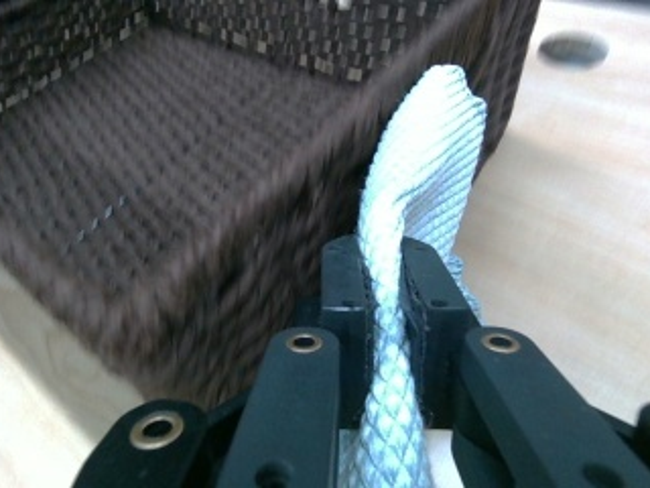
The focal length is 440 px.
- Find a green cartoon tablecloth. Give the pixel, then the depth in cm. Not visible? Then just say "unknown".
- unknown
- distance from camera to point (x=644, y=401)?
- 17.8 centimetres
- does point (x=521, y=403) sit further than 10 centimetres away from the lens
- no
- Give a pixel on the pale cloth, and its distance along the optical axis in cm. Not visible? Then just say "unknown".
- (x=413, y=184), 10.9 centimetres
